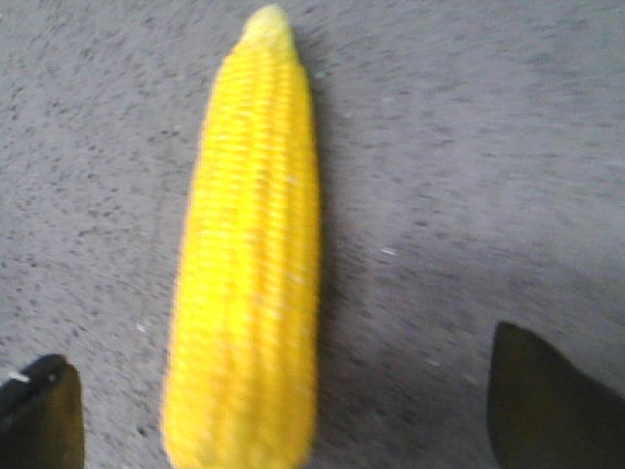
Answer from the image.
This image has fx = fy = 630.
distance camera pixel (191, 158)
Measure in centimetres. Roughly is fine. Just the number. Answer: 27
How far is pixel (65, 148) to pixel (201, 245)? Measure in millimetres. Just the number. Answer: 106
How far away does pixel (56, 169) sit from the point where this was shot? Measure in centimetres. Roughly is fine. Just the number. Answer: 27
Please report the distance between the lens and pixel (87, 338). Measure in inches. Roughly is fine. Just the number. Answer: 10
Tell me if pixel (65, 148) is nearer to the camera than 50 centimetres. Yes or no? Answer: yes
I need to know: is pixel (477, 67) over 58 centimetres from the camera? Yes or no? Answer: no
